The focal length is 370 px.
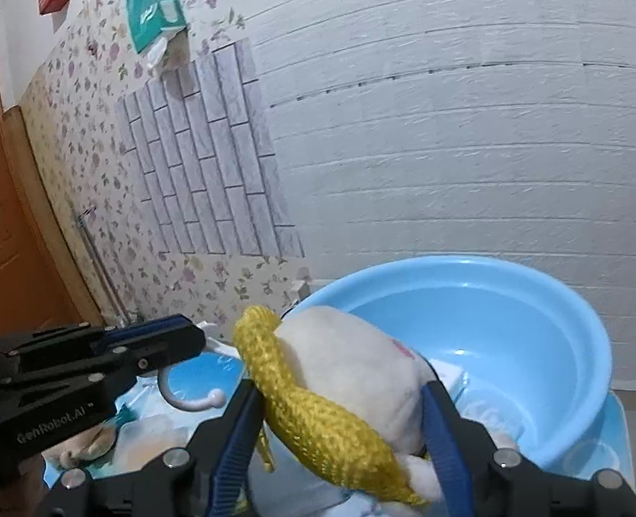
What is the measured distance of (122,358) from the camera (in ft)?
0.460

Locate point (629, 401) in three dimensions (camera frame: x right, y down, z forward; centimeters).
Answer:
(79.8, 34.7, 62.8)

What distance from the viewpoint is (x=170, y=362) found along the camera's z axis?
165 mm

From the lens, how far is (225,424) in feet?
0.280

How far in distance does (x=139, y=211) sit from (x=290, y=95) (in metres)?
0.775

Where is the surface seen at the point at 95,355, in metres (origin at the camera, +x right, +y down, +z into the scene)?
(-0.122, 0.049, 0.167)

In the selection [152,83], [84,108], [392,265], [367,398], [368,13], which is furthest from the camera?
[84,108]

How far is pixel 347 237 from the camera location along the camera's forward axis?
862mm

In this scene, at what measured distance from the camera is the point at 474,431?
0.256ft

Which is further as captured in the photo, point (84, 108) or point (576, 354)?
point (84, 108)

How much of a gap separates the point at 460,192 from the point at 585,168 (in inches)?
10.27

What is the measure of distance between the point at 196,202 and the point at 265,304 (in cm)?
38.2

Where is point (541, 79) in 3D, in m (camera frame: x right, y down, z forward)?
(0.385, -0.330, 0.504)

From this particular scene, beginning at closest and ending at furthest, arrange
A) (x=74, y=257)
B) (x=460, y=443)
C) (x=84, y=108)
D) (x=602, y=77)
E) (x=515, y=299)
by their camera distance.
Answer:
(x=460, y=443) < (x=515, y=299) < (x=602, y=77) < (x=84, y=108) < (x=74, y=257)

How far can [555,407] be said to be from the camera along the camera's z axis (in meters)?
0.201

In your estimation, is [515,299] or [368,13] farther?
[368,13]

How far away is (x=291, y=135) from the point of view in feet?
2.647

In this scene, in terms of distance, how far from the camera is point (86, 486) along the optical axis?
0.056 meters

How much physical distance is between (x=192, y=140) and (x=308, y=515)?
0.967 m

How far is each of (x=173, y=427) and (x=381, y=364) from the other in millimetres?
310

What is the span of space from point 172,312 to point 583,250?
1440 millimetres

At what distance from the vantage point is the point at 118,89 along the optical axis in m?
0.999

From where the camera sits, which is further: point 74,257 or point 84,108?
point 74,257
